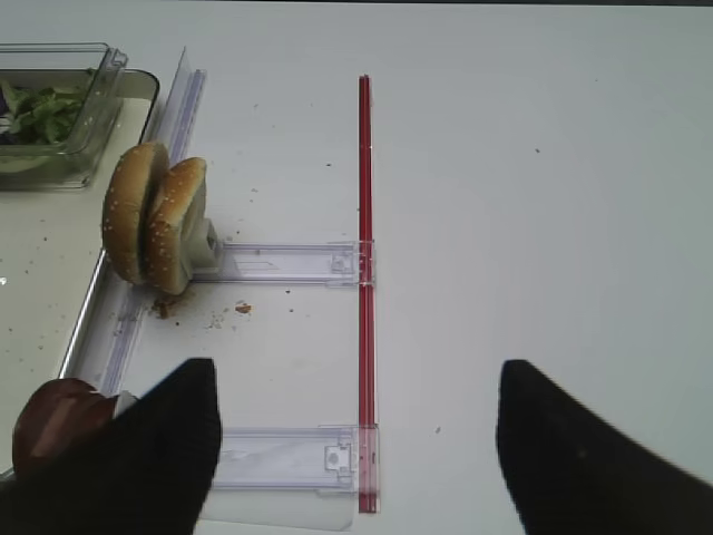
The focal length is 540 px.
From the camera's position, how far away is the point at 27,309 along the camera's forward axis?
0.381m

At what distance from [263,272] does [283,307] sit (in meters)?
0.034

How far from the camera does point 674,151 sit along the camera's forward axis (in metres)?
0.484

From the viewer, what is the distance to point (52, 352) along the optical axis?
0.362 m

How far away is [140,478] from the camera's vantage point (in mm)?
82

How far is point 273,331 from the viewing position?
375 millimetres

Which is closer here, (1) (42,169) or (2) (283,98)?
(1) (42,169)

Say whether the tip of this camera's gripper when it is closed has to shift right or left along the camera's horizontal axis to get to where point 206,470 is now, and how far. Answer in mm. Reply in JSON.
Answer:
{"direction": "left", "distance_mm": 31}

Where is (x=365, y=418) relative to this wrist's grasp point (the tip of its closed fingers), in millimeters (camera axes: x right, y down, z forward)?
(4, 72, 221)

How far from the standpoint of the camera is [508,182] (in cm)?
46.0

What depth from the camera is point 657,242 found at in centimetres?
42.4

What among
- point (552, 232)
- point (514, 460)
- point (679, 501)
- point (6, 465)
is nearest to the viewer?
point (679, 501)

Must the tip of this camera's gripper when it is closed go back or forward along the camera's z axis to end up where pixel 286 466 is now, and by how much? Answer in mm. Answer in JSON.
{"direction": "forward", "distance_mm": 203}

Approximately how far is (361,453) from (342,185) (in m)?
0.219

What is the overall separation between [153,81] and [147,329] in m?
0.246

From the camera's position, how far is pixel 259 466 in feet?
1.058

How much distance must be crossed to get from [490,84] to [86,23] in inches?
17.04

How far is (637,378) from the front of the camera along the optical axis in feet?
1.174

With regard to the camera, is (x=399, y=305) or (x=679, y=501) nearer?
(x=679, y=501)

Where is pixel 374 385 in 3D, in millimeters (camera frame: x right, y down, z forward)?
(10, 87, 353)

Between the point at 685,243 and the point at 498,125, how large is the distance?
18.3 cm

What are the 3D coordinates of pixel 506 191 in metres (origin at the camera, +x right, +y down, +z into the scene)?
(0.122, -0.050, 0.454)

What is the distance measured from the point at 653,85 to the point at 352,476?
0.468 m

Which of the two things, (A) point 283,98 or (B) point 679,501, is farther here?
(A) point 283,98

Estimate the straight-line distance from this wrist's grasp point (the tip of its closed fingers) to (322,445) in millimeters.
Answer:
228

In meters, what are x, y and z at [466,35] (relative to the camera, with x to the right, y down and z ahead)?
(0.114, -0.231, 0.587)

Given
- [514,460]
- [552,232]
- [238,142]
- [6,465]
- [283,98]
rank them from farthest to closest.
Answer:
[283,98] > [238,142] > [552,232] > [6,465] > [514,460]
